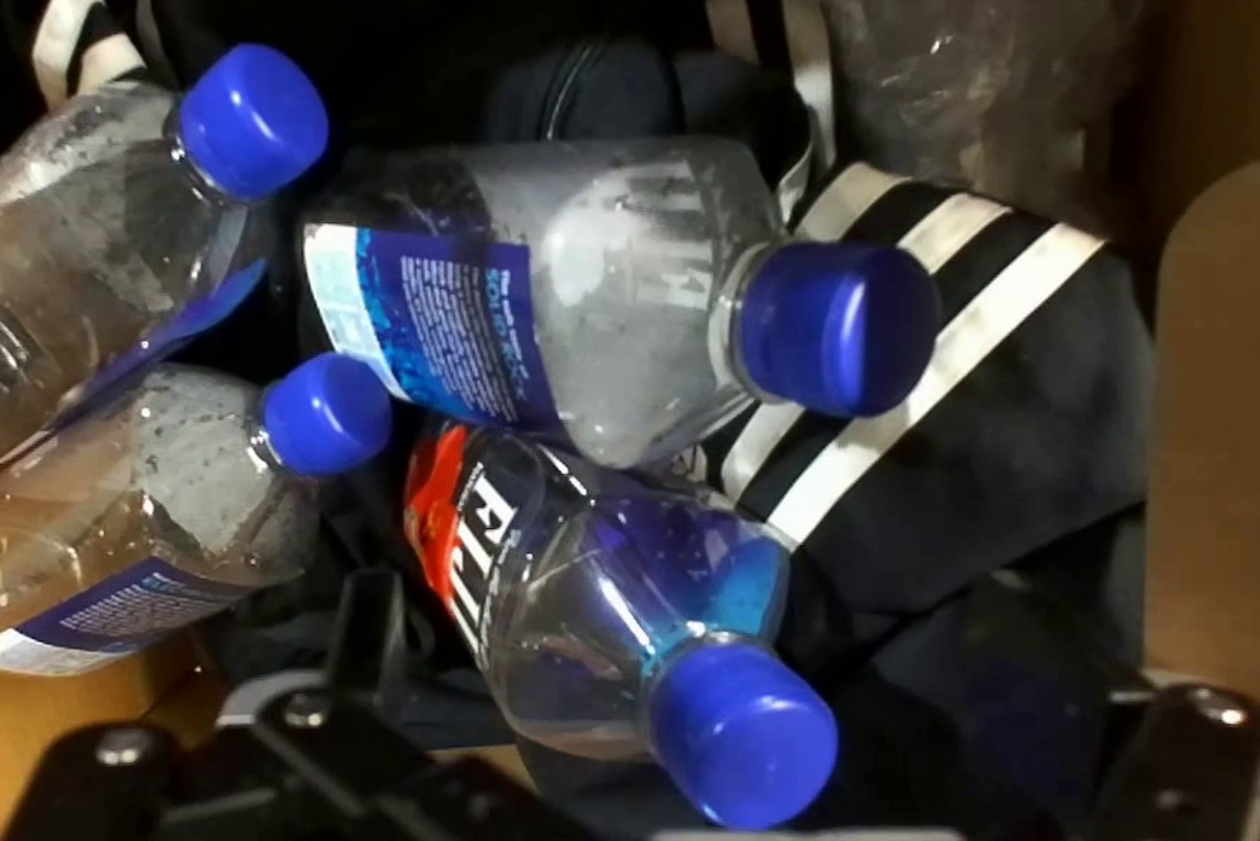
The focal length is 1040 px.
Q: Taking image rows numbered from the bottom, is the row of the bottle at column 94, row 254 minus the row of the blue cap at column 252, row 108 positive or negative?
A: negative
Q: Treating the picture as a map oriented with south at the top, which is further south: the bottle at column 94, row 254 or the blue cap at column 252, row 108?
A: the blue cap
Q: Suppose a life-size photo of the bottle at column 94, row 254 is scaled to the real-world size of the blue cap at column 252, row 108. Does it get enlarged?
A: no
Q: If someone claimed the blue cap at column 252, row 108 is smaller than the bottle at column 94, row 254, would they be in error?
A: no
